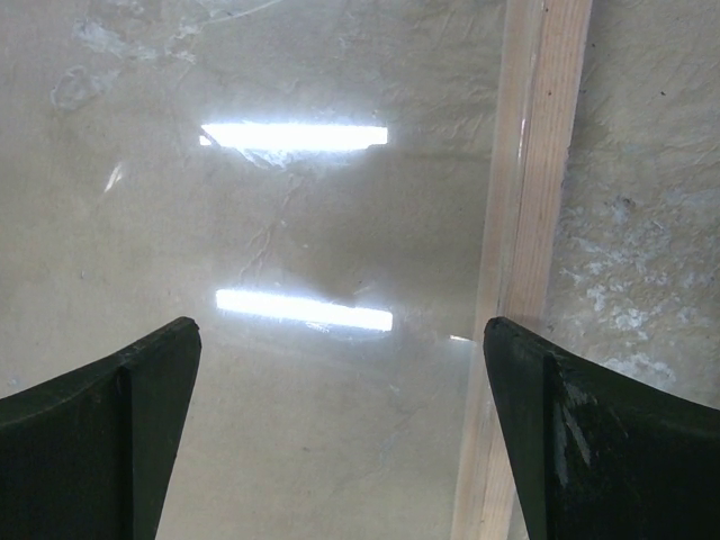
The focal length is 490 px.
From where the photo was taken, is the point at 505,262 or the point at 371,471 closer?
the point at 505,262

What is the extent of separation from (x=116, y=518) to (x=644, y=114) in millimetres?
177

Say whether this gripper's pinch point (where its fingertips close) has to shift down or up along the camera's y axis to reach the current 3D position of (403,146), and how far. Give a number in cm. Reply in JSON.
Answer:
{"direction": "up", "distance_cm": 6.0}

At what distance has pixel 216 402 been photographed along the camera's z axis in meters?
0.217

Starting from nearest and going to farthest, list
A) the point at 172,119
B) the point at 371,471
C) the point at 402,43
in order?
the point at 402,43, the point at 172,119, the point at 371,471

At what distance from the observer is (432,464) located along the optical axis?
20.7 centimetres

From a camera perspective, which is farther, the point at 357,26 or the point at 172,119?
the point at 172,119

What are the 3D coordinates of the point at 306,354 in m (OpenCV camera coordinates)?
(-0.022, 0.035, 0.201)

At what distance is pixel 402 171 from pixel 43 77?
142mm

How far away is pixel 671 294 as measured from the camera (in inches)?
6.62

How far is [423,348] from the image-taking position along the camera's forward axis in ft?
0.626

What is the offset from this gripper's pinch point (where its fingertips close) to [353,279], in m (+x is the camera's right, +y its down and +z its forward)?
(0.003, -0.014, 0.038)

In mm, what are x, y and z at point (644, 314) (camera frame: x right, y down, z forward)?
(99, 16, 172)

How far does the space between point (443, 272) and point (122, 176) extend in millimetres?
131

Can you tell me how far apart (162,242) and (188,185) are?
0.091ft

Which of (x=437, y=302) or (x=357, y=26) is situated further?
(x=437, y=302)

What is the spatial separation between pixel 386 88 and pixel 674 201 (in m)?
0.100

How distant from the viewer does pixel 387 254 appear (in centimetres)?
18.1

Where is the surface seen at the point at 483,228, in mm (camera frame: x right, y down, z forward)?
(43, -14, 171)

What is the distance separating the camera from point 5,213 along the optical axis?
0.206m

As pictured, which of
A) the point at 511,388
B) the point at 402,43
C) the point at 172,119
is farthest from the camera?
the point at 172,119

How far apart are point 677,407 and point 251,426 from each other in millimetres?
177

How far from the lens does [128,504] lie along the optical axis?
3.88 inches

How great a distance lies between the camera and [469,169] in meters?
0.167

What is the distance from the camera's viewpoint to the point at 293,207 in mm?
182

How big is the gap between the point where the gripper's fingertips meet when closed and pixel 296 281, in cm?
4.8

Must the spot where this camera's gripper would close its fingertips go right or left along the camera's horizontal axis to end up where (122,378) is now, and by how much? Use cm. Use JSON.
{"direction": "left", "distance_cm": 4.2}
